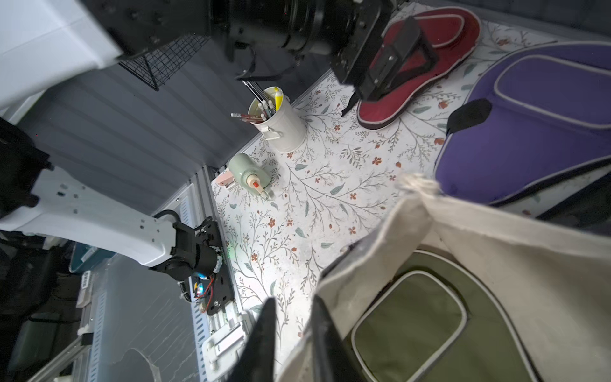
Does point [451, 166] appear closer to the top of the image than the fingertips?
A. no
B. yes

B

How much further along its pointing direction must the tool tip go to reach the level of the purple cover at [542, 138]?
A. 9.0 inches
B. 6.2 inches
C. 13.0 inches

A

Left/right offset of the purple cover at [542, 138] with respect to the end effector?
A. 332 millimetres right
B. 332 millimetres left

A

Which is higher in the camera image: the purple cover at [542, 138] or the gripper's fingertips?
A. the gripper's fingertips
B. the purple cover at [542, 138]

B

